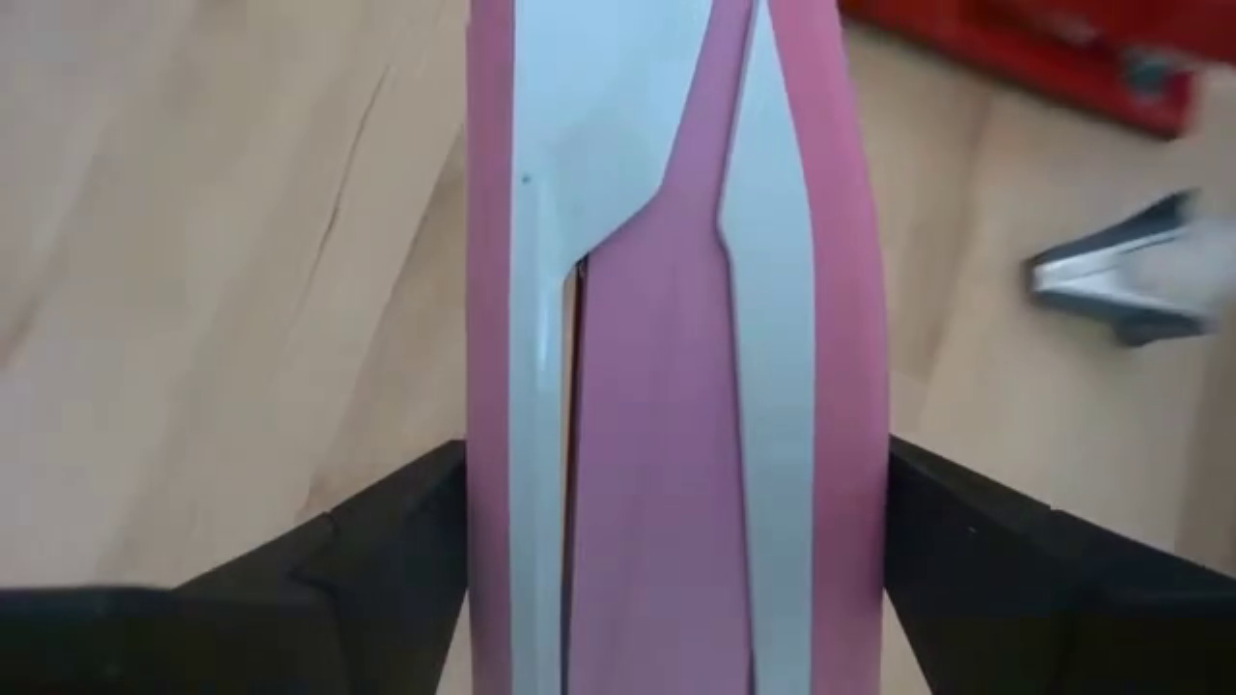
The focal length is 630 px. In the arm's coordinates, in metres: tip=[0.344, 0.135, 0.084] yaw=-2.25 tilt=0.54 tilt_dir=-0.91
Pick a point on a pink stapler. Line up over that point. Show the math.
Pink stapler: at (676, 518)
Where the gripper would land: (673, 457)
Offset right in the image: about -0.005 m
Offset up in the image: about -0.008 m
Image right, in the arm's axes = (cos(yaw), sin(yaw)) = (cos(-2.25), sin(-2.25)) = (-0.628, -0.778)
Image up, in the arm's axes = (-sin(yaw), cos(yaw)) = (0.778, -0.628)
Move = offset right * image right + offset up * image up = -0.005 * (-0.628, -0.778) + (-0.008) * (0.778, -0.628) = (-0.003, 0.009) m
Target = tip + move = (0.344, 0.135) + (-0.003, 0.009) = (0.341, 0.144) m
Length of the move = sqrt((-0.003)^2 + 0.009^2) = 0.009 m
Lined up already (within 0.02 m)? 0.009 < 0.02, so yes
